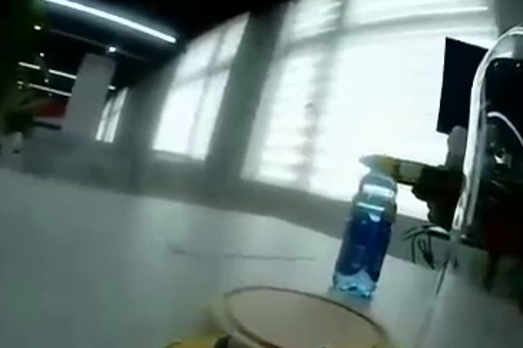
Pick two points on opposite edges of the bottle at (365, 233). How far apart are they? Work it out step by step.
Real size ≈ 6.7 cm
Opposite edges: (345, 228), (388, 239)
Size in pixels = √((388 - 345)² + (239 - 228)²) = 44 px
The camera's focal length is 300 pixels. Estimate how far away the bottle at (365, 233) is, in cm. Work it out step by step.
Depth = focal length · real size / size in pixels = 300 · 6.7 / 44 = 45.7 cm
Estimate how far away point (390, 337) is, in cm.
25.7
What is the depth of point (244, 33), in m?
2.858
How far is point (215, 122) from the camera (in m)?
2.918
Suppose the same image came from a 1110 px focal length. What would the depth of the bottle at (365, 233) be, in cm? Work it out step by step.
Depth = focal length · real size / size in pixels = 1110 · 6.7 / 44 = 169.0 cm
